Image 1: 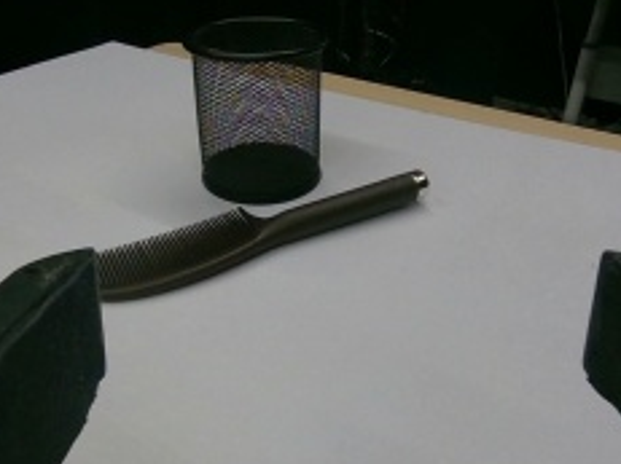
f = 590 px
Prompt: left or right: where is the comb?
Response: Left

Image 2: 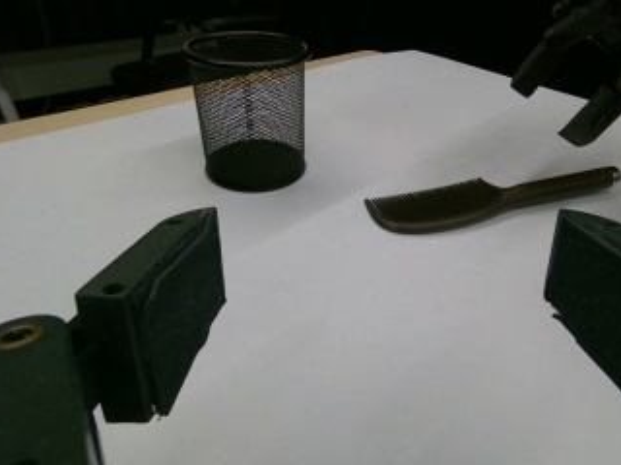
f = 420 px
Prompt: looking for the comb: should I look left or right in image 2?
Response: Right

